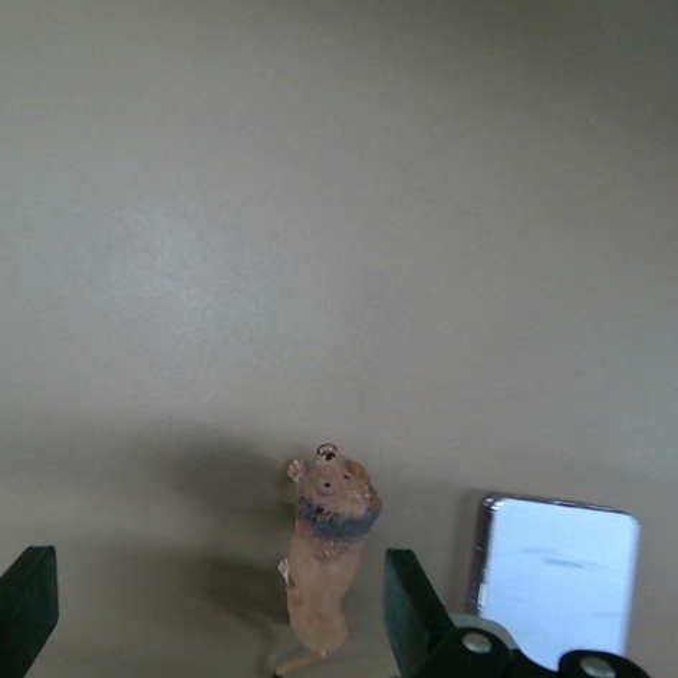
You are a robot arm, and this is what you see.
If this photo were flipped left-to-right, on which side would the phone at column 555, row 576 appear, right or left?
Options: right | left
left
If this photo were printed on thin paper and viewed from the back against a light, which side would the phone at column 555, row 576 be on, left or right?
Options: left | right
left
